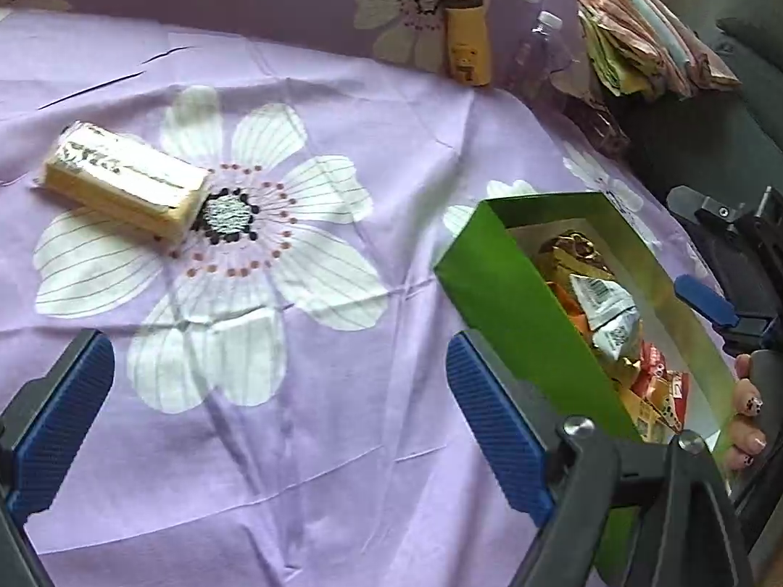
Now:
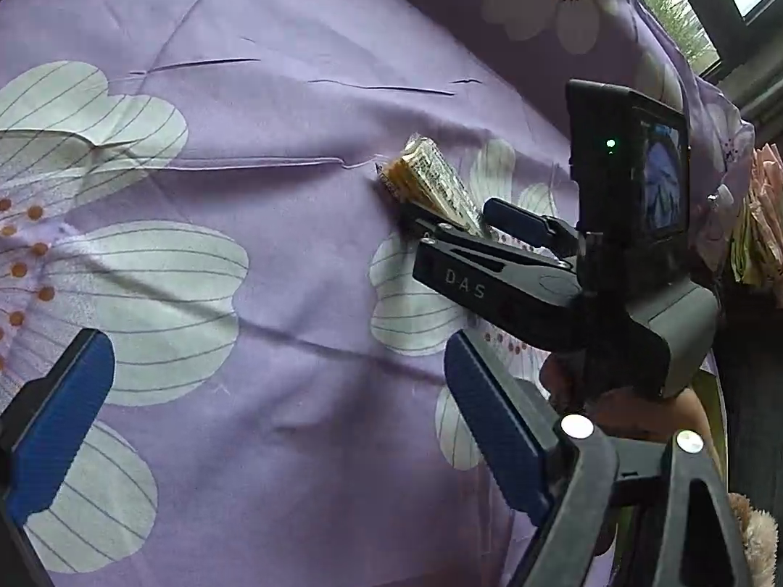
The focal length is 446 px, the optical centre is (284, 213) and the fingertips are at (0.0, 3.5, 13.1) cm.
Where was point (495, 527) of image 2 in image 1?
[264, 468]
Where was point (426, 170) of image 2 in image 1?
[76, 153]
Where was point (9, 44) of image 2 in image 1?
out of view
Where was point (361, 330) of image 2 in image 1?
[25, 309]
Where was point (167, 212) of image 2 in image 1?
out of view
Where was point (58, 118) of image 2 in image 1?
out of view
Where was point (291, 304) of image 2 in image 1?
out of view
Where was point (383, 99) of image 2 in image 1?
[50, 112]
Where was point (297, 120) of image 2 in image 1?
out of view
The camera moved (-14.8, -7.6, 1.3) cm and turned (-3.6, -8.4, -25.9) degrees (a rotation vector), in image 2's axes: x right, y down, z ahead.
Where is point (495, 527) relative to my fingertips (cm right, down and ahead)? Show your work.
Match in image 1: (264, 468)
Lens distortion: too large to triangulate
Depth by eye ≈ 18.1 cm
Right of the camera ≈ 11.7 cm
Down from the camera ≈ 17.4 cm
Offset = (right, down, depth) − fingertips = (11.7, 17.4, 18.1) − (0.0, 3.5, 13.1) = (11.7, 13.9, 5.0) cm
Would closing now pinch that exact spot? no
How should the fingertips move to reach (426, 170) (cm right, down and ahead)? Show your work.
Match in image 1: (76, 153)
Lens distortion: too large to triangulate
Depth by eye ≈ 26.3 cm
Right of the camera ≈ 8.7 cm
Down from the camera ≈ -2.7 cm
Offset = (right, down, depth) − fingertips = (8.7, -2.7, 26.3) − (0.0, 3.5, 13.1) = (8.7, -6.2, 13.2) cm
Would closing now pinch that exact spot? no
